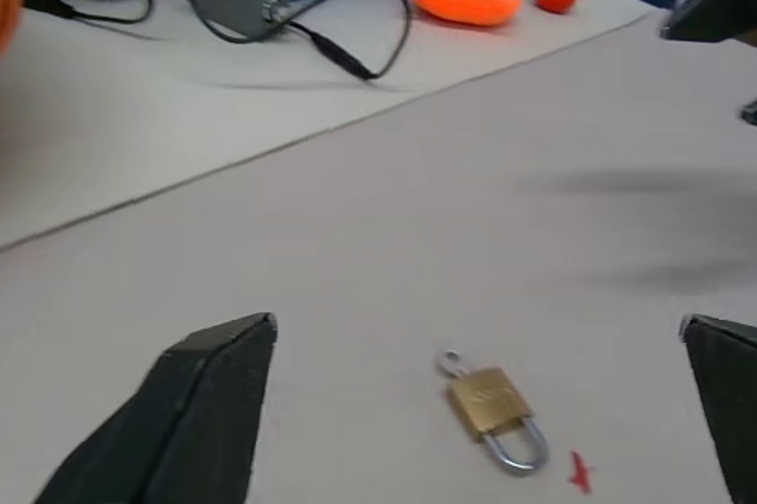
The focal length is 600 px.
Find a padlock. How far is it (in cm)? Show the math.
Location: (489, 402)
Edge pixels: (448, 351), (536, 469)
Apparent size = √((536 - 448)² + (469 - 351)²) = 147 px
Physical size ≈ 5.6 cm
Depth = focal length × physical size / apparent size = 600 × 5.6 / 147 = 22.9 cm
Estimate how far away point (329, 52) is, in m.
0.405
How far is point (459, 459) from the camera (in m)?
0.202
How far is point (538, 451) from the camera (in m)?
0.210
